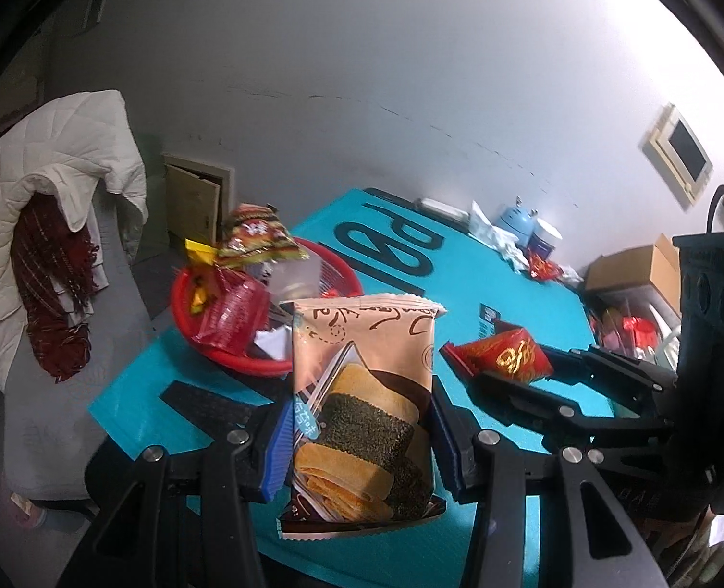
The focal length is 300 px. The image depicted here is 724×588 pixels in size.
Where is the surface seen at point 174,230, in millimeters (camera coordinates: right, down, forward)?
(-735, -258, 975)

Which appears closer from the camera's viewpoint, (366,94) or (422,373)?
(422,373)

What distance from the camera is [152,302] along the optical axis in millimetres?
1002

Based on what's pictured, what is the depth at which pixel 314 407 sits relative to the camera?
0.313 feet

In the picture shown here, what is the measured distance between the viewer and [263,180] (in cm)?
79.4

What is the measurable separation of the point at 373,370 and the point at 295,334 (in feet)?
0.10

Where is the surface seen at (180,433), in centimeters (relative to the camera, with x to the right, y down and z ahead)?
(-14.2, 10.7, 17.9)

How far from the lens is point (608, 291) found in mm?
503

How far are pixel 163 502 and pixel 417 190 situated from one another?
28.20 inches

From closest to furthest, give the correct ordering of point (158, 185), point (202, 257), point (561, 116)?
1. point (202, 257)
2. point (561, 116)
3. point (158, 185)

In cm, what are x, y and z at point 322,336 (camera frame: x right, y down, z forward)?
(-1.4, 1.5, 10.3)

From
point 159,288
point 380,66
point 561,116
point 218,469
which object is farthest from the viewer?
point 159,288

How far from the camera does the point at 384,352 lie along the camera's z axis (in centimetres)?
10.4

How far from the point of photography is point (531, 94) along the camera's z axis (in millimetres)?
447

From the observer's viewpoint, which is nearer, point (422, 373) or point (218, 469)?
point (218, 469)

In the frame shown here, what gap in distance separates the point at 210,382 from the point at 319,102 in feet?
2.22

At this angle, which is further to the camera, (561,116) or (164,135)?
(164,135)

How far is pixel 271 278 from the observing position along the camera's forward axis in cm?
23.8

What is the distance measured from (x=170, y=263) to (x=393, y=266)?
1040 millimetres

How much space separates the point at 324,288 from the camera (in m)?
0.30

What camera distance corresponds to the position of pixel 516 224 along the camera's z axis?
1.845 ft

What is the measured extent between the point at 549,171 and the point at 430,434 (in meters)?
0.68

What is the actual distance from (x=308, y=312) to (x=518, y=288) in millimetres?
499
